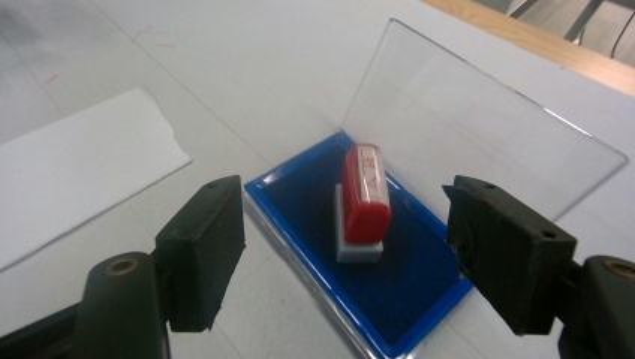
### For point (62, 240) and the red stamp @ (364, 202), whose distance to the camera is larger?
point (62, 240)

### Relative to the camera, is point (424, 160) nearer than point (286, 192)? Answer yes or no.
no

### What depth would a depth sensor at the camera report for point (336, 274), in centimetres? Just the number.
18.0

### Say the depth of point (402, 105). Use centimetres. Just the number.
22.8

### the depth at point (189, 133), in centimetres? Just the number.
25.6

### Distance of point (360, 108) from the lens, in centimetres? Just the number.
26.7

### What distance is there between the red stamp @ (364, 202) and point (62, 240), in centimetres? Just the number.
18.8

